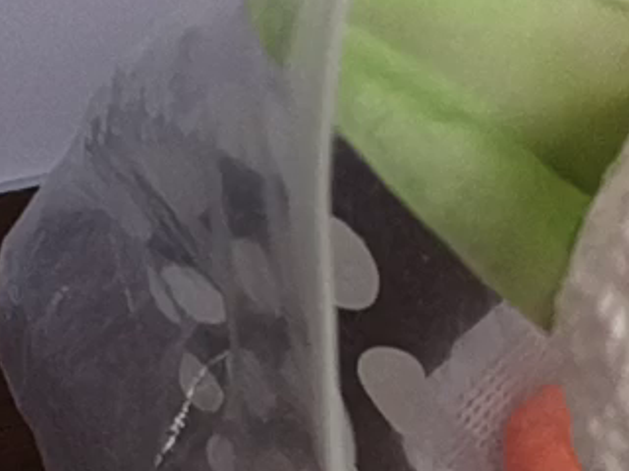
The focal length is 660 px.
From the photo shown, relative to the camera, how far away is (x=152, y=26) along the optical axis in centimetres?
48.8

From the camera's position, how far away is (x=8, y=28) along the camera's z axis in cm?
44.2

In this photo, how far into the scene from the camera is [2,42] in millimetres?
446

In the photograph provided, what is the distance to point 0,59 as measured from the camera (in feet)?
1.488

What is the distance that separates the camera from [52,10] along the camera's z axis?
0.447 meters
